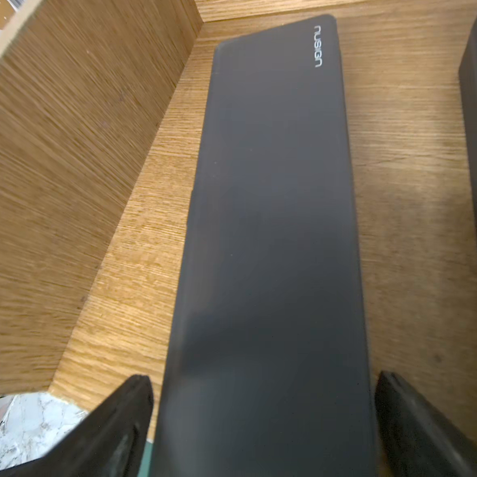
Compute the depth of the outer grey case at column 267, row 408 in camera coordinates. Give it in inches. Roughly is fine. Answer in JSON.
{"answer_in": 3}

